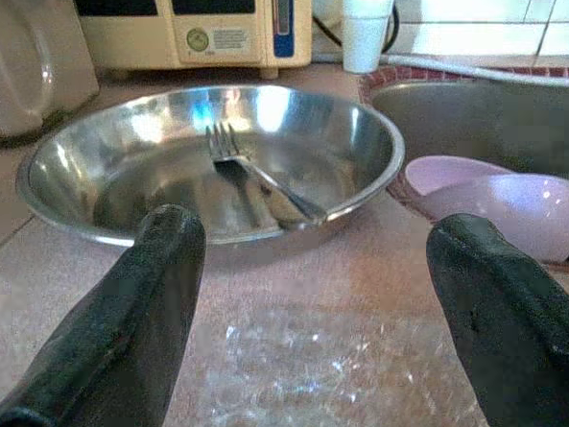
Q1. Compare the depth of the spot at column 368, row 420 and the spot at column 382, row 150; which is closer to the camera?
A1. The spot at column 368, row 420

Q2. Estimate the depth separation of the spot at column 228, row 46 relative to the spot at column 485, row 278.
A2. 274 mm

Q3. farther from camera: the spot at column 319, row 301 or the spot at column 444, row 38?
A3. The spot at column 444, row 38

